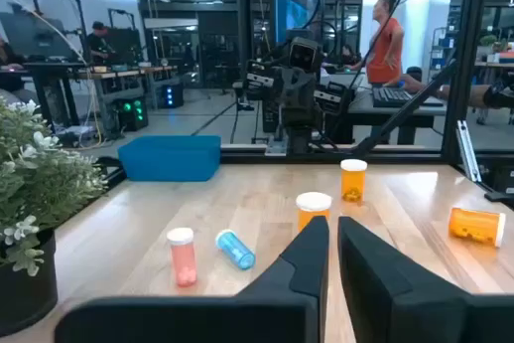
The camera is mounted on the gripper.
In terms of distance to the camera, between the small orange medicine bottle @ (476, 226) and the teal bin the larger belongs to the teal bin.
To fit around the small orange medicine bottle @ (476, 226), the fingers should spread 4 cm.
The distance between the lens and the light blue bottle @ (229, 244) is 40 cm.
